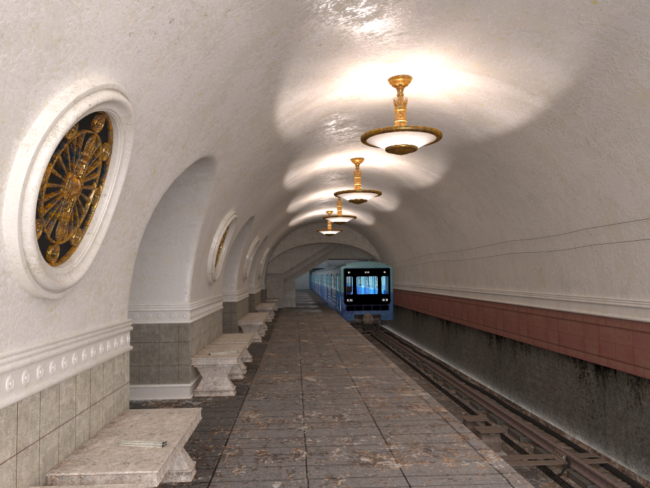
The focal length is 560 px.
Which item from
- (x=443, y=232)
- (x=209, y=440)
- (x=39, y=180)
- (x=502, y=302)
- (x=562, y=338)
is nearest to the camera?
(x=39, y=180)

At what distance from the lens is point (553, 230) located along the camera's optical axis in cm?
870

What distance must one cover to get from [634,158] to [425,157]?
4.88 m

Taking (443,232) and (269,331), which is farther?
(269,331)

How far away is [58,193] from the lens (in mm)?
2954

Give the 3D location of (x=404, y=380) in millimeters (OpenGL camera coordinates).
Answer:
(1187, -2029, -8388)

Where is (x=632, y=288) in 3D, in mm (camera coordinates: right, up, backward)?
(3817, -555, -6986)

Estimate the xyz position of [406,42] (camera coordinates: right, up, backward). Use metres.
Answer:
(0.86, 2.11, -5.92)

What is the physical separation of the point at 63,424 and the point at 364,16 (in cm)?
406

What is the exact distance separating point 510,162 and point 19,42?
298 inches

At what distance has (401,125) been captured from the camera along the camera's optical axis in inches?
273

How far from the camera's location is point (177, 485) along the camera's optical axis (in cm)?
426

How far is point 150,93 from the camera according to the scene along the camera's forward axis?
3630 millimetres

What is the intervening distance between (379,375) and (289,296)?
778 inches

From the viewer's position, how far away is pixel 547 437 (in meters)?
8.89

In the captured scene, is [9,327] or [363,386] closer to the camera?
[9,327]

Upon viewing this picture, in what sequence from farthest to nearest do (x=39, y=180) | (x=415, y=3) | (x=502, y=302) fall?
(x=502, y=302) → (x=415, y=3) → (x=39, y=180)

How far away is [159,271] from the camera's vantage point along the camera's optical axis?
7366 mm

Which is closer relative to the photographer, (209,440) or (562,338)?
(209,440)

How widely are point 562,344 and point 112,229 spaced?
24.2ft

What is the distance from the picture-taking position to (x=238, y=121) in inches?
231

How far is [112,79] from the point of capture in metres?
3.06

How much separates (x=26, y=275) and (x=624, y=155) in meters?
6.02
